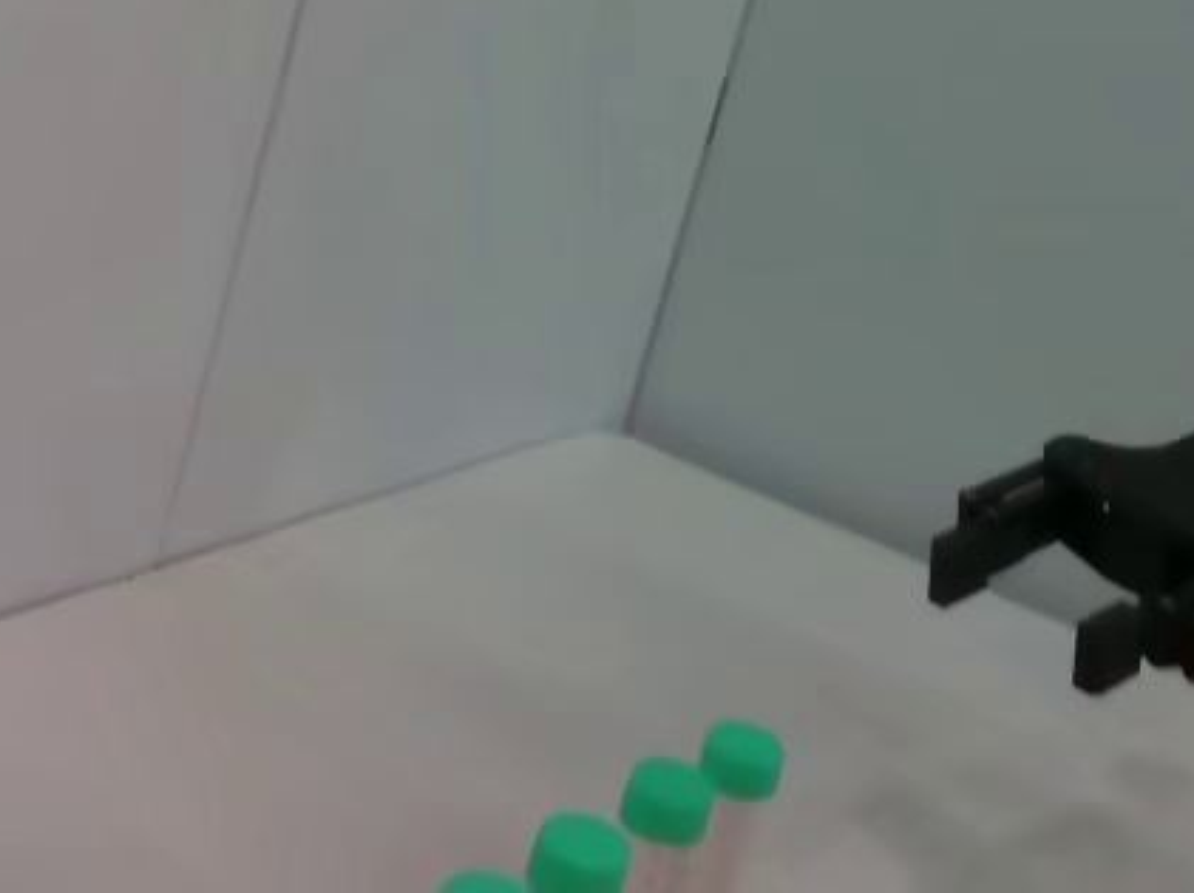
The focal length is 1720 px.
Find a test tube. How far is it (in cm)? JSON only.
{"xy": [667, 800], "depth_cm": 38.1}
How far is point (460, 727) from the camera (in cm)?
62.5
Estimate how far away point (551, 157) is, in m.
0.83
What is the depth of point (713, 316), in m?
1.00
